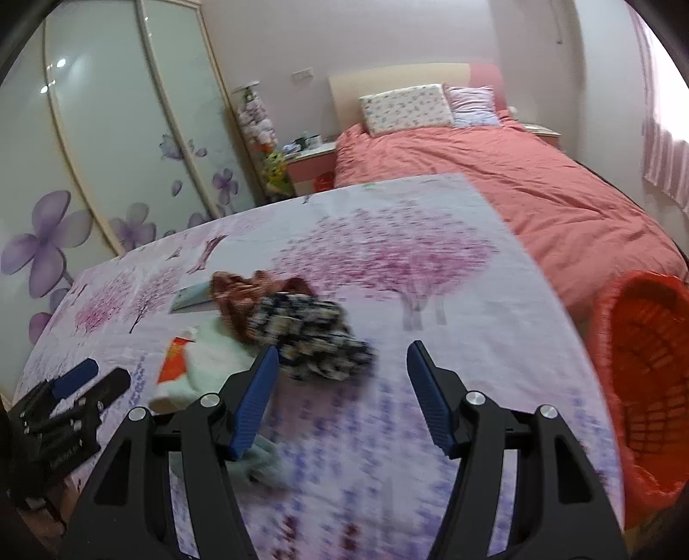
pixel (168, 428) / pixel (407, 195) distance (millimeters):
383
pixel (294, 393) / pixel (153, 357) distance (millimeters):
187
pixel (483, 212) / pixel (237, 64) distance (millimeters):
2347
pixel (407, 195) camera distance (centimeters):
36.9
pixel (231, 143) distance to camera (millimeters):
1823
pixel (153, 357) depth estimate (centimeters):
23.5
